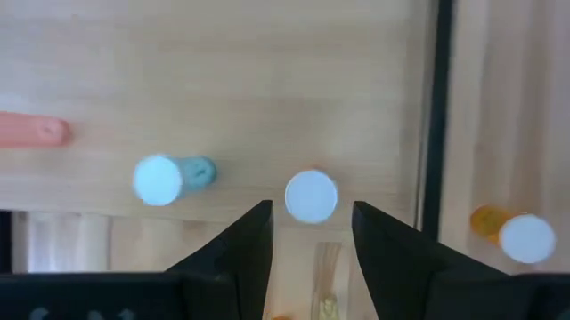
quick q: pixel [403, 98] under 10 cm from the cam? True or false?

False.

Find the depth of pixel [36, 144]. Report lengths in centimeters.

19.7 cm.

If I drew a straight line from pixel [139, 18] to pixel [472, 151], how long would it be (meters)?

0.359 m.

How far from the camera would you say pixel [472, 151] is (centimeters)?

33.3 cm.

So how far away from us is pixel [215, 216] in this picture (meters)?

0.211 m.

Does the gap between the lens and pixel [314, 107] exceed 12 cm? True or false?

True.

